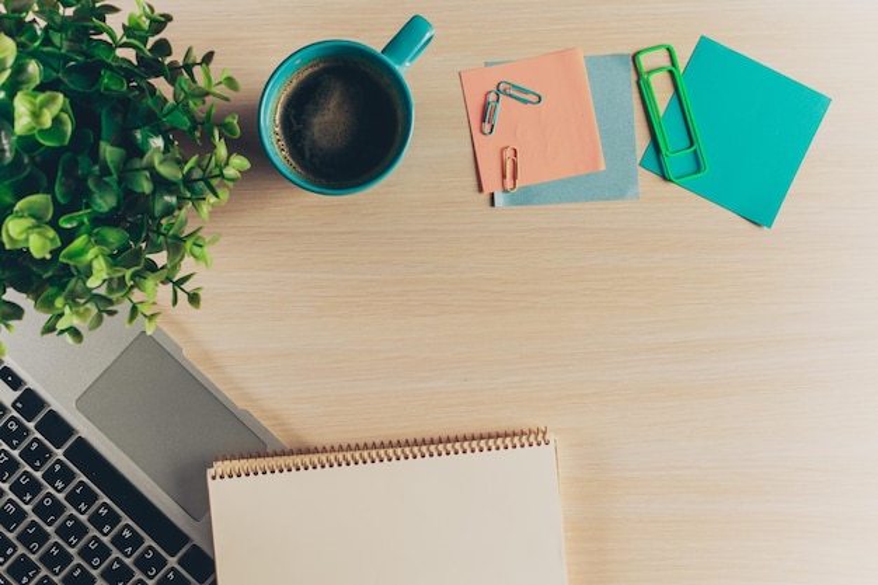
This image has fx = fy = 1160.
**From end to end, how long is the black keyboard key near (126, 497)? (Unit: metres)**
about 0.081 metres

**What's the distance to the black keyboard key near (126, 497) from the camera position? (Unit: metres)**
about 0.619 metres

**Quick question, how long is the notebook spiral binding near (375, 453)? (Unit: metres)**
about 0.185 metres

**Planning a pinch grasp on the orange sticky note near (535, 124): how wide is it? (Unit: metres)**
about 0.070 metres

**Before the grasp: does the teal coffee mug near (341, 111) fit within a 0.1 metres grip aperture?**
yes

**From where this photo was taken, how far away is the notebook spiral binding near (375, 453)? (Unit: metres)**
about 0.629 metres

